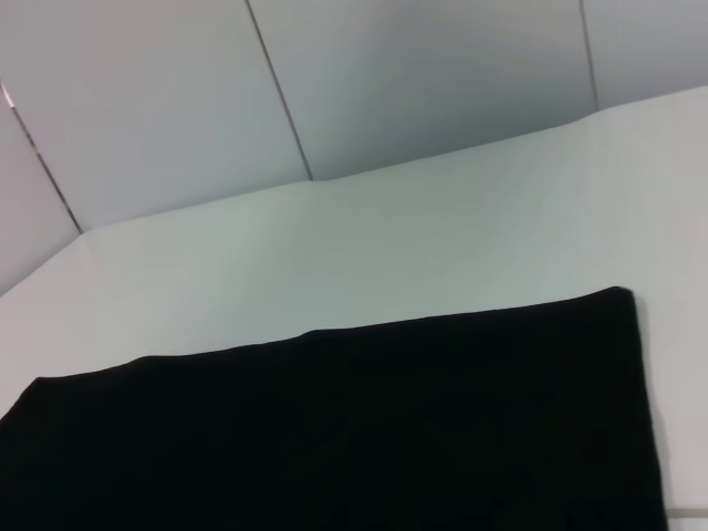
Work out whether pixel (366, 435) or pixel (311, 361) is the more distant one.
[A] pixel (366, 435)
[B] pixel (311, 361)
[B]
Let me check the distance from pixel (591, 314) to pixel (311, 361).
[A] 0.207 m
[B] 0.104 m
[A]
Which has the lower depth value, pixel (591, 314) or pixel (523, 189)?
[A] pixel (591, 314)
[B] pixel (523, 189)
[A]
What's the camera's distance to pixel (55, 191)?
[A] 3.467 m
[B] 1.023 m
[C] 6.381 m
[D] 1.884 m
[B]
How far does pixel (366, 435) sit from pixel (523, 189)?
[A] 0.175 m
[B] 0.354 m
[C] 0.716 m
[B]
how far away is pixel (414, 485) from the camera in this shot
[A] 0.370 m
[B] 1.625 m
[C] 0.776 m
[A]
